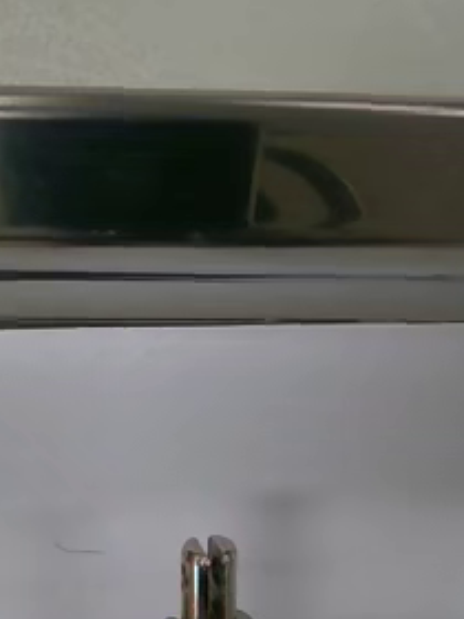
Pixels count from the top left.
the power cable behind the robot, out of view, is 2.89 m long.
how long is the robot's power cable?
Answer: the power cable is 2.89 m long.
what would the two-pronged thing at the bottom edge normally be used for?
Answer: gripping and picking things up
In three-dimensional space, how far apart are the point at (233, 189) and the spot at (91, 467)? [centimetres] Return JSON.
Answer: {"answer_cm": 4.7}
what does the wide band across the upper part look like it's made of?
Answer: shiny metal, by the look of it
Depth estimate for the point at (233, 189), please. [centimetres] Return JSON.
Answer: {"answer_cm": 7.1}
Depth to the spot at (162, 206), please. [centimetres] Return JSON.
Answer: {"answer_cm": 7.0}
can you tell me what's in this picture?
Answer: a wide shiny band with dark reflections runs across the upper part above a plain pale surface, with a two-pronged gripper tip poking in at the bottom.
